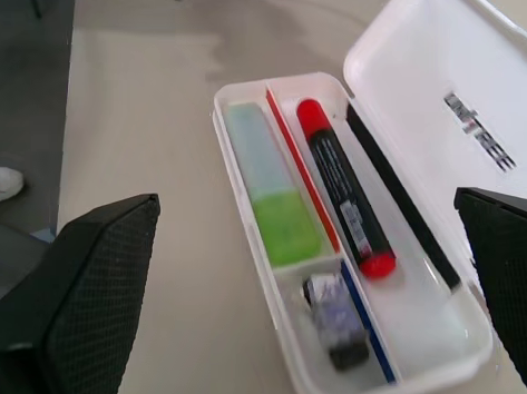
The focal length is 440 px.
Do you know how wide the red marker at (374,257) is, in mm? 16 millimeters
